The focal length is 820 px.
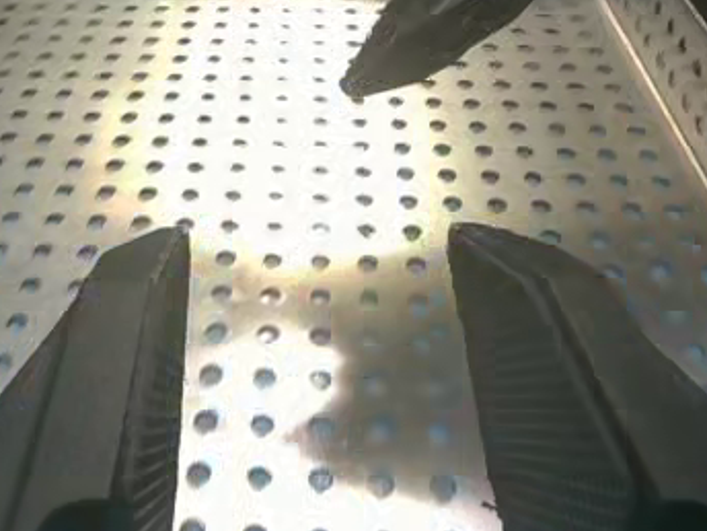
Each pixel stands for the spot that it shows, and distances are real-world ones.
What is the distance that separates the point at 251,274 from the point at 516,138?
0.12 metres

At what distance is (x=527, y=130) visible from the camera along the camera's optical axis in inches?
12.24

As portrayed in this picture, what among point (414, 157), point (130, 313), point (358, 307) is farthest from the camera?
point (414, 157)

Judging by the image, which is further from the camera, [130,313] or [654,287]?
[654,287]

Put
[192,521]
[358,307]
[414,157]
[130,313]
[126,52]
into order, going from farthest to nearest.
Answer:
[126,52]
[414,157]
[358,307]
[192,521]
[130,313]

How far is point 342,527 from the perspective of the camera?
0.20 m

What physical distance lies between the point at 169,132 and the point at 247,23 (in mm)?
89

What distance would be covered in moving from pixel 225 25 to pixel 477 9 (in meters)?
0.21

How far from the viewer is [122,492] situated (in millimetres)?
62

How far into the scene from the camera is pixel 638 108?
0.33 m

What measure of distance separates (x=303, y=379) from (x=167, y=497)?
0.15m

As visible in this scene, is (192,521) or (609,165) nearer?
(192,521)

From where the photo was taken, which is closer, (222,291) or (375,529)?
(375,529)

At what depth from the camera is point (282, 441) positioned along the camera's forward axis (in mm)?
212

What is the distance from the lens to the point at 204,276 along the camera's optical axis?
251 millimetres

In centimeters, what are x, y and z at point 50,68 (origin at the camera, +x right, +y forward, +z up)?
(-13.0, 32.8, 8.4)

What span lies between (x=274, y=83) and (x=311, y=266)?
10.6 centimetres

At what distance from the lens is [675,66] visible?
32.7 centimetres

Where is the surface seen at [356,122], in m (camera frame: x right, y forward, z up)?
(0.001, 0.314, 0.056)

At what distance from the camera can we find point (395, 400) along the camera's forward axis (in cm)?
22.4

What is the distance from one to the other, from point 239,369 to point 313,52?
6.74 inches

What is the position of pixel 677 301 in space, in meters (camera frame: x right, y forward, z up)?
(0.095, 0.256, -0.010)

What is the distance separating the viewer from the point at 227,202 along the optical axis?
27.5 cm
